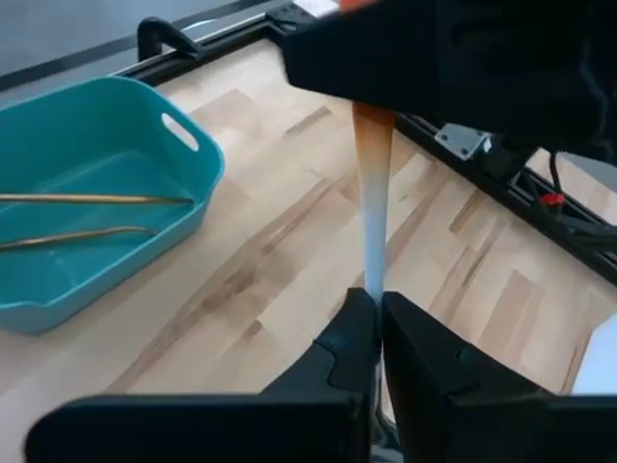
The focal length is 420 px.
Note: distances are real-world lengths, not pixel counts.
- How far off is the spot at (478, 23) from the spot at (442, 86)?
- 1.4 cm
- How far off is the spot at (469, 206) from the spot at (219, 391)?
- 35.3 cm
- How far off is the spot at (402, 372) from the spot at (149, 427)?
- 5.4 cm
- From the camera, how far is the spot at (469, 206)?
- 49.9 cm
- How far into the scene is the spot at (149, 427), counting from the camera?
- 3.6 cm
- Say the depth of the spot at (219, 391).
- 33.6 cm
